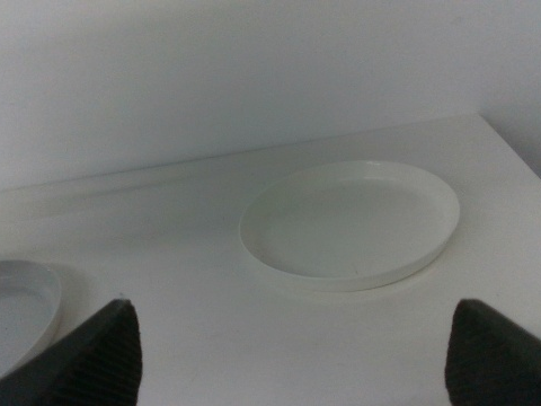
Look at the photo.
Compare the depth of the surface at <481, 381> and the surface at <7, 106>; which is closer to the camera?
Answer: surface at <481, 381>
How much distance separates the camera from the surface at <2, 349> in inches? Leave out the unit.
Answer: 15.3
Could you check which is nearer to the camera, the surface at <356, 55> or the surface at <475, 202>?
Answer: surface at <475, 202>
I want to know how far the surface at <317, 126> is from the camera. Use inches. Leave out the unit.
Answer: 24.4
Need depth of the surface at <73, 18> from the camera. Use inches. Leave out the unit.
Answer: 21.8
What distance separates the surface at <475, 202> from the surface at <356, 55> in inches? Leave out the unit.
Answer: 8.8
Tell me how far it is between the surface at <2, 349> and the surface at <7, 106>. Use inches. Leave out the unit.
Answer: 13.0
